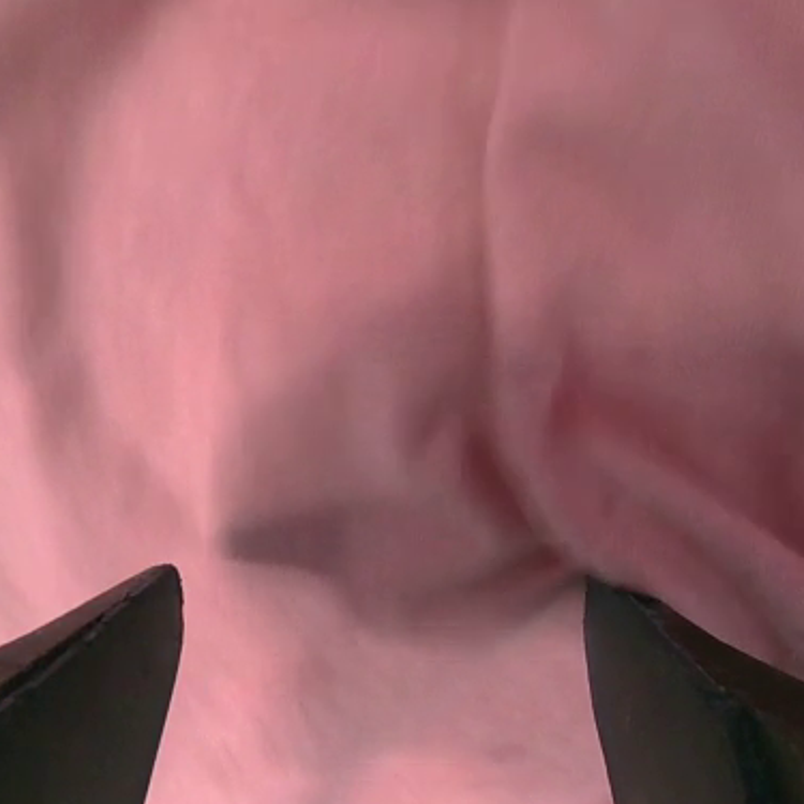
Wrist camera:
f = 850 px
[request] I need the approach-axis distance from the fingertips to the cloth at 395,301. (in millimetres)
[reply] 26 mm.
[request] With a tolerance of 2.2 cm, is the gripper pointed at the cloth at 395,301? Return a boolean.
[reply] False
